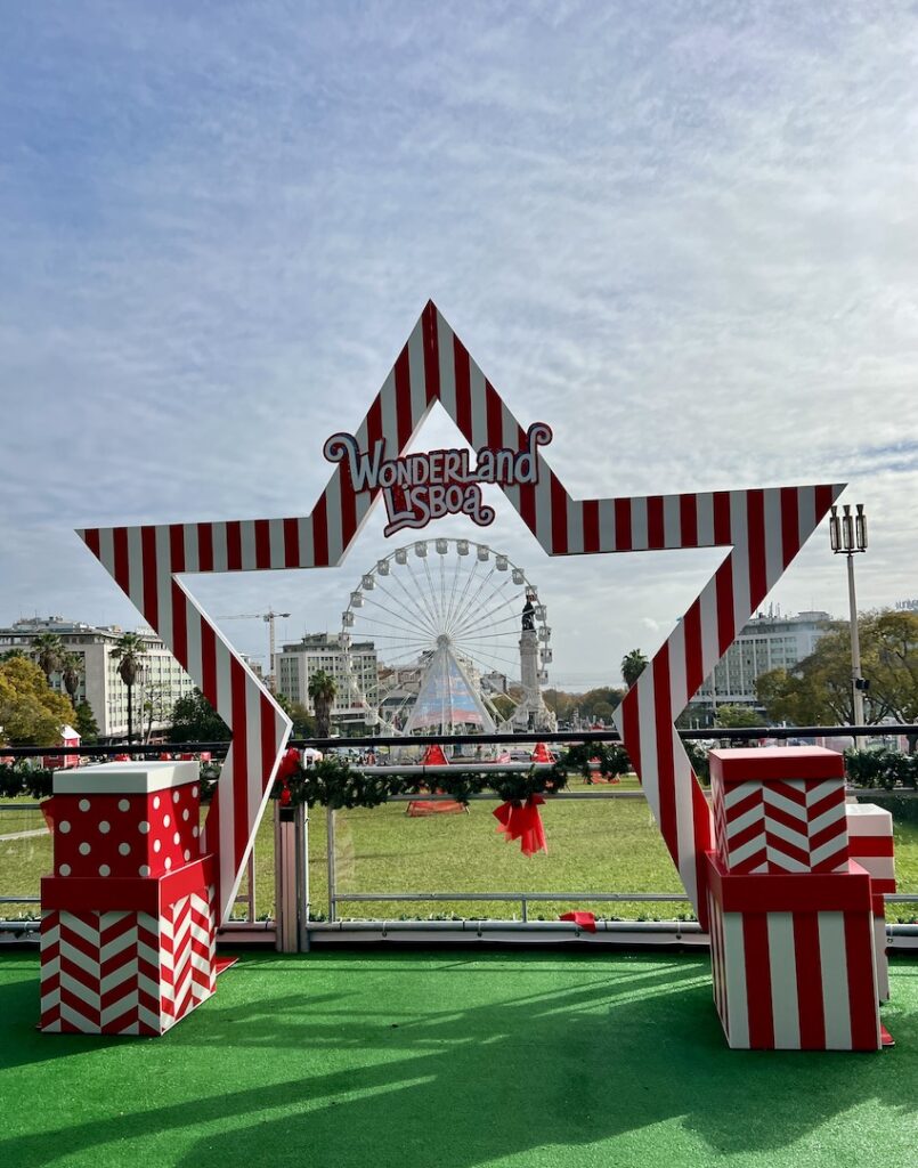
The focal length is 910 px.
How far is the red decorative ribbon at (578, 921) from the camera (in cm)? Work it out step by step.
Opposite edges: (560, 916), (597, 927)
True size ~ 23.0 cm
Size in pixels = sqrt((597 - 560)**2 + (927 - 916)**2) = 39 px
Distance from the camera = focal length * true size / size in pixels = 910 * 23.0 / 39 = 536.7 cm
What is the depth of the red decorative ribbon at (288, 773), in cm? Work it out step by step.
Opposite edges: (296, 748), (279, 805)
True size ~ 36.3 cm
Size in pixels = sqrt((296 - 279)**2 + (805 - 748)**2) = 59 px
Distance from the camera = focal length * true size / size in pixels = 910 * 36.3 / 59 = 559.9 cm
